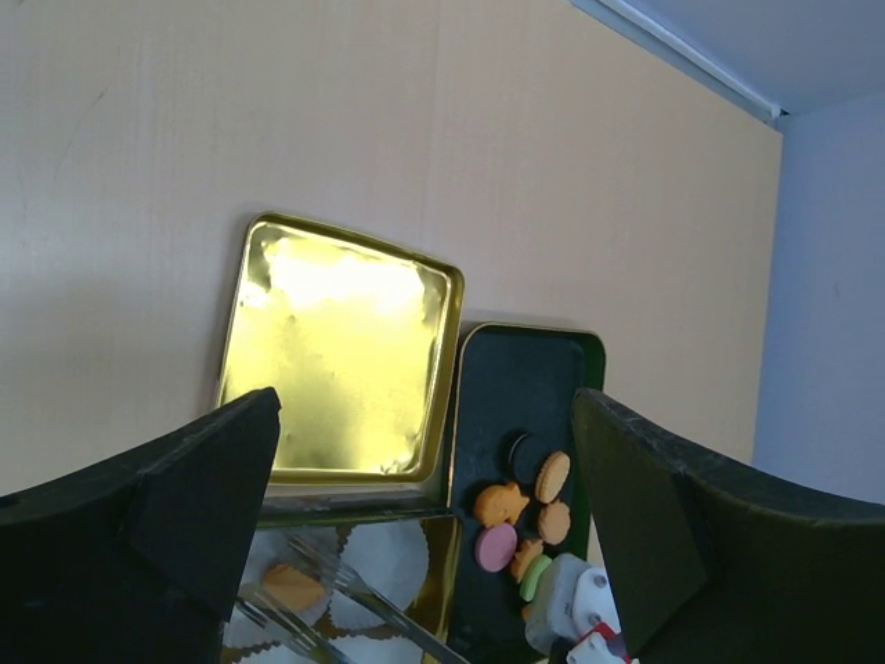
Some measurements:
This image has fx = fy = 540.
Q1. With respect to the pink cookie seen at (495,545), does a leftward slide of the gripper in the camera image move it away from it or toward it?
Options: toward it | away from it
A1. away from it

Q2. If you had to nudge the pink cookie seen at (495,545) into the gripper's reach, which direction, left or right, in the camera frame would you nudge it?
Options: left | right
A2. left

